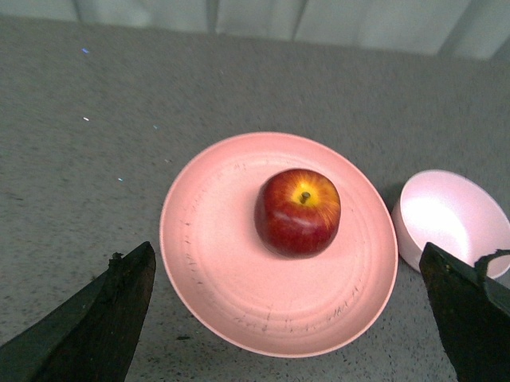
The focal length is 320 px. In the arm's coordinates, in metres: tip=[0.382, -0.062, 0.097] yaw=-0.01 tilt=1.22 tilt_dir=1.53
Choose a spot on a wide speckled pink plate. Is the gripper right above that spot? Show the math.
Wide speckled pink plate: at (275, 305)
Going straight down, the gripper lands at: (238, 375)
Error right in the image ≈ 0.030 m
Error up in the image ≈ 0.055 m
Image right, in the arm's axes = (cos(yaw), sin(yaw)) = (cos(-0.01), sin(-0.01)) = (1.000, -0.010)
Image up, in the arm's axes = (-sin(yaw), cos(yaw)) = (0.010, 1.000)
Move = error right · image right + error up · image up = 0.030 · (1.000, -0.010) + 0.055 · (0.010, 1.000) = (0.031, 0.055) m
Target = tip + move = (0.382, -0.062) + (0.031, 0.055) = (0.413, -0.007) m
Length of the move = √(0.031² + 0.055²) = 0.063 m
Lined up (within 0.02 m)? 0.063 ≥ 0.02, so no
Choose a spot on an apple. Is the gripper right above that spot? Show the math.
Apple: at (298, 208)
Going straight down, the gripper lands at: (238, 375)
Error right in the image ≈ 0.038 m
Error up in the image ≈ 0.105 m
Image right, in the arm's axes = (cos(yaw), sin(yaw)) = (cos(-0.01), sin(-0.01)) = (1.000, -0.010)
Image up, in the arm's axes = (-sin(yaw), cos(yaw)) = (0.010, 1.000)
Move = error right · image right + error up · image up = 0.038 · (1.000, -0.010) + 0.105 · (0.010, 1.000) = (0.039, 0.105) m
Target = tip + move = (0.382, -0.062) + (0.039, 0.105) = (0.421, 0.043) m
Length of the move = √(0.039² + 0.105²) = 0.112 m
Lined up (within 0.02 m)? 0.112 ≥ 0.02, so no
